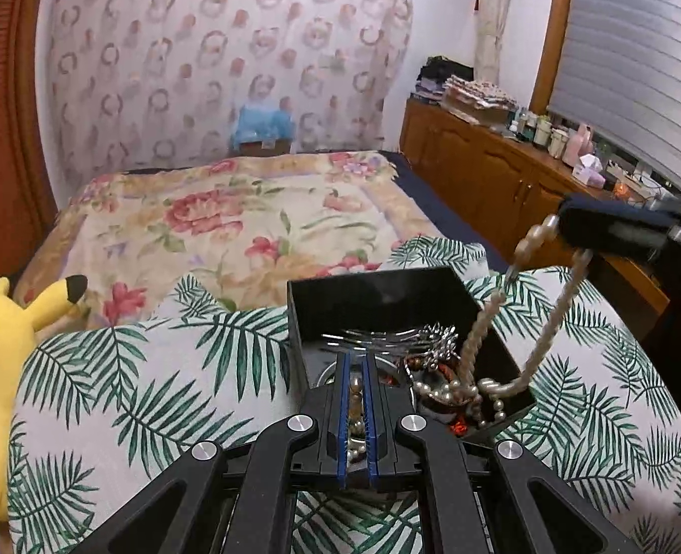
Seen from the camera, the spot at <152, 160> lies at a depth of 5.2 ft.
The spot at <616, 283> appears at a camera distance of 3.5 ft.
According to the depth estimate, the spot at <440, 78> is 5.3 ft from the camera.
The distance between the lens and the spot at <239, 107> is 5.3 ft.
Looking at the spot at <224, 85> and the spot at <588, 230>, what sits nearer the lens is the spot at <588, 230>.
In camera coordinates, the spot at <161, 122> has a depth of 4.8 ft.
